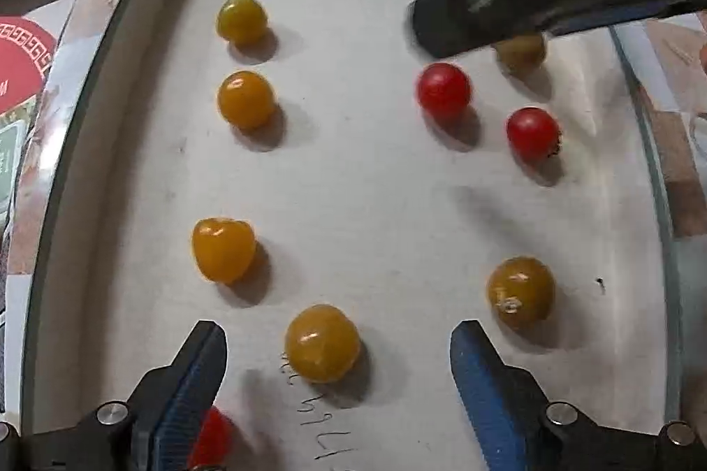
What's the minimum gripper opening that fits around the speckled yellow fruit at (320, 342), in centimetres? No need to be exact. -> It's about 2 centimetres across.
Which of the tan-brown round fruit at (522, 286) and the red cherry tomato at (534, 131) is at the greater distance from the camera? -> The red cherry tomato is further away.
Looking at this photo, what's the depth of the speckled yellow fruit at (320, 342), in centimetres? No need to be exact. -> Somewhere near 12 centimetres.
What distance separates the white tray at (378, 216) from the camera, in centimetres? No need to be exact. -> 15 centimetres, roughly.
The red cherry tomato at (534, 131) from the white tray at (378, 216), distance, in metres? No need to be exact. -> The distance is about 0.06 metres.
